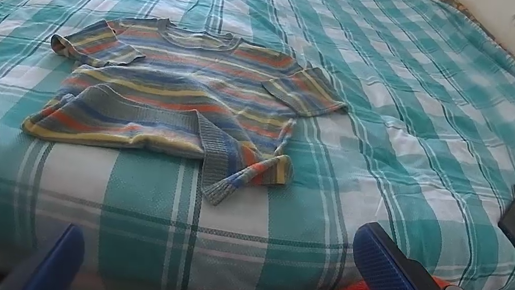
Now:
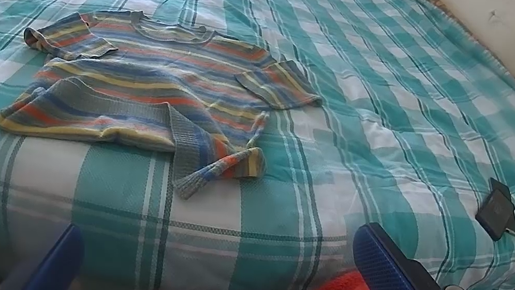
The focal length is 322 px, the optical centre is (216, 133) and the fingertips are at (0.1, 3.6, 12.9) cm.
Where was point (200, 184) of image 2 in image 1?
[228, 191]
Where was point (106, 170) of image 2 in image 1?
[136, 176]
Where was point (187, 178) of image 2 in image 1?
[216, 185]
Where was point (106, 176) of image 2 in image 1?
[135, 182]
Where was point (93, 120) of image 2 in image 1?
[122, 127]
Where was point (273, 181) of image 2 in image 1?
[300, 188]
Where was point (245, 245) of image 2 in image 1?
[271, 251]
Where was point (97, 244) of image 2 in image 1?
[124, 248]
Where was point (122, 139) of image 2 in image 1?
[151, 146]
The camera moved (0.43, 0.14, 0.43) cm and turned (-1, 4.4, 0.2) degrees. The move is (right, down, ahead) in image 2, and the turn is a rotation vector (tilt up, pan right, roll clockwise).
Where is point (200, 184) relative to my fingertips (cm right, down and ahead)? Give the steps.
Same point in image 1: (228, 191)
Lens distortion: small
Without the rotation = (228, 191) rotated by (1, -4.4, -0.2) degrees = (203, 185)
Disparity in x = 203 - 200 = 3 px, too small to triangulate
Depth: about 31.4 cm
Right of the camera = (x - centre x) * depth / focal length = (200 - 216) * 31.4 / 322 = -1.6 cm
Down from the camera = (y - centre y) * depth / focal length = (184 - 133) * 31.4 / 322 = 5.0 cm
From the fingertips = (right, down, depth) - fingertips = (-1.6, 5.0, 31.4) - (0.1, 3.6, 12.9) = (-1.7, 1.4, 18.5) cm
Between the fingers? no
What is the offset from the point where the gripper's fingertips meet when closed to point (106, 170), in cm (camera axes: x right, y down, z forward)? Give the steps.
Same point in image 1: (136, 176)
Lens distortion: small
Without the rotation = (136, 176) rotated by (1, -4.4, -0.2) degrees = (110, 172)
Disparity in x = 110 - 106 = 4 px, too small to triangulate
Depth: about 29.7 cm
Right of the camera: about -10.6 cm
Down from the camera: about 3.6 cm
From the fingertips = (right, down, depth) - fingertips = (-10.6, 3.6, 29.7) - (0.1, 3.6, 12.9) = (-10.7, 0.0, 16.8) cm
Between the fingers? no
